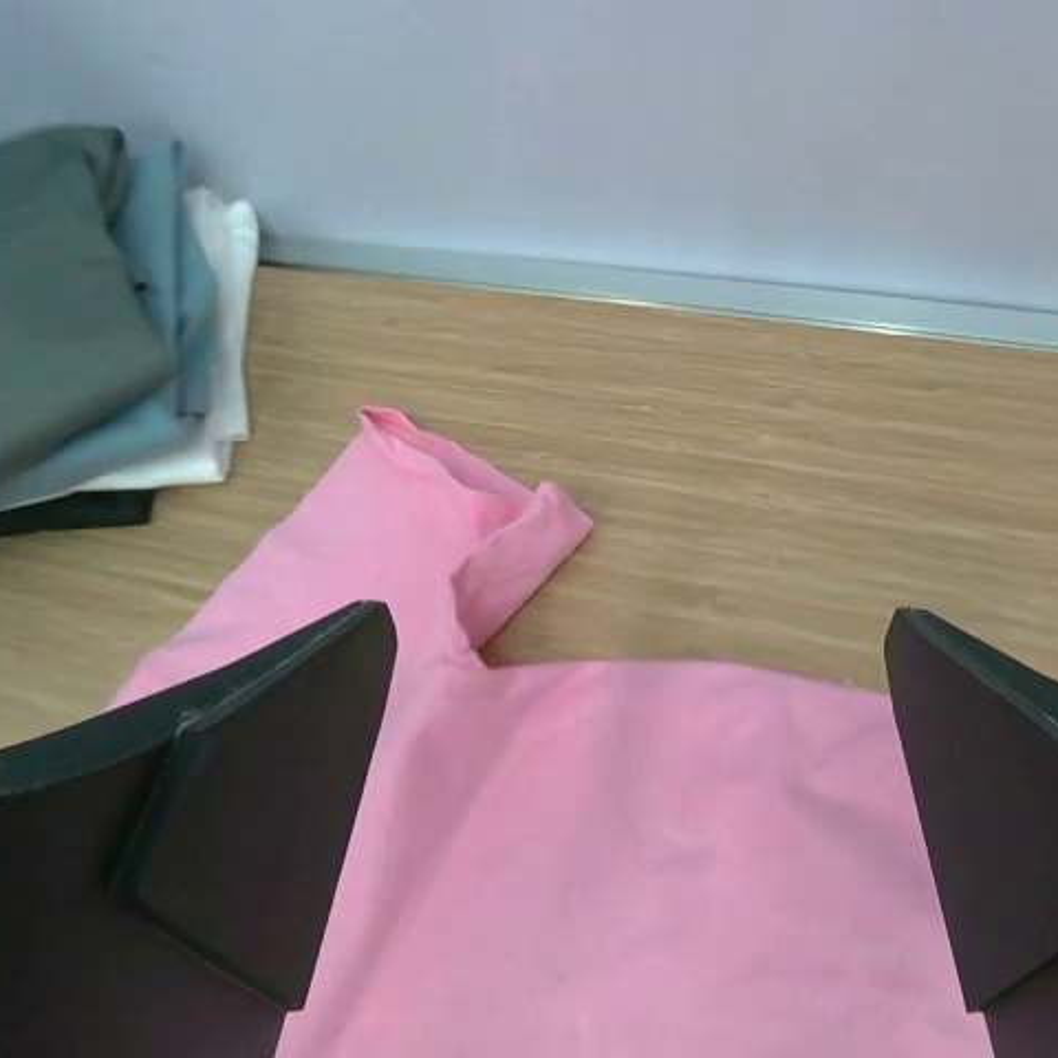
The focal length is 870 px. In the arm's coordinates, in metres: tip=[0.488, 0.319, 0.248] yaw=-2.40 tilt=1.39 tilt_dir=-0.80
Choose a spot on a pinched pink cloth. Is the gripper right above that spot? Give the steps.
Pinched pink cloth: at (613, 858)
Where the gripper would land: (731, 851)
Error right in the picture: about -0.048 m
Error up in the picture: about -0.002 m
Picture right, in the arm's axes = (cos(yaw), sin(yaw)) = (cos(-2.40), sin(-2.40)) = (-0.737, -0.675)
Picture up, in the arm's axes = (-sin(yaw), cos(yaw)) = (0.675, -0.737)
Move = error right * picture right + error up * picture up = -0.048 * (-0.737, -0.675) + (-0.002) * (0.675, -0.737) = (0.034, 0.034) m
New position = tip + move = (0.488, 0.319) + (0.034, 0.034) = (0.522, 0.353) m
Length of the move = sqrt(0.034^2 + 0.034^2) = 0.048 m
Lined up (within 0.02 m)? 0.048 >= 0.02, so no
